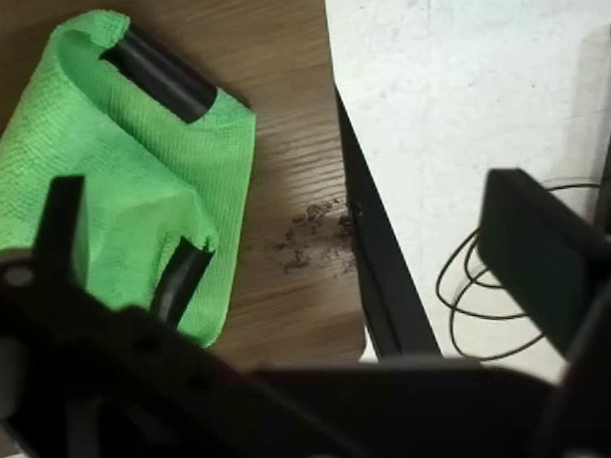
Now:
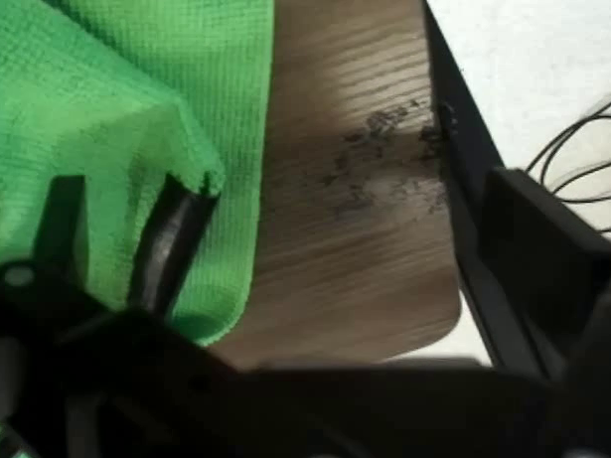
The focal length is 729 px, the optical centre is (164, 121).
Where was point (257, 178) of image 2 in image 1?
[237, 242]
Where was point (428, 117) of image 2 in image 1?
[344, 210]
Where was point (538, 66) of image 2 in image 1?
[463, 164]
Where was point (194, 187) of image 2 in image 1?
[199, 245]
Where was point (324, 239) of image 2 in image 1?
[276, 286]
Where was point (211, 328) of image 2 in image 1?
[199, 343]
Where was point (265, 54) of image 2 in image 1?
[247, 166]
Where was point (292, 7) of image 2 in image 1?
[265, 140]
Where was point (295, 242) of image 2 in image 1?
[257, 287]
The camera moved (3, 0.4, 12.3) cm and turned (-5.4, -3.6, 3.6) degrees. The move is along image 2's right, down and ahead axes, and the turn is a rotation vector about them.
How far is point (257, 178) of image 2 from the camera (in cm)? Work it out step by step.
In image 1: (237, 242)
Lens distortion: small
Corrected for the turn = (237, 242) rotated by (5.4, 3.6, -3.6) degrees = (288, 167)
Disparity in x = 288 - 257 = 31 px
Pixels from centre = 288 - 164 = 124 px
Depth = (focal length * move right - pixels from centre * move ahead) / disparity = (729 * 3 - 124 * 12.3) / 31 = (2187 - 1525.2) / 31 = 661.8 / 31 = 21.3 cm
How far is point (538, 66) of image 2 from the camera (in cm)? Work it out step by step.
In image 1: (463, 164)
Lens distortion: small
Corrected for the turn = (463, 164) rotated by (5.4, 3.6, -3.6) degrees = (518, 75)
Disparity in x = 518 - 538 = -20 px
Pixels from centre = 518 - 164 = 354 px
Depth = (focal length * move right - pixels from centre * move ahead) / disparity = (729 * 3 - 354 * 12.3) / (-20) = (2187 - 4354.2) / (-20) = -2167.2 / (-20) = 108.4 cm
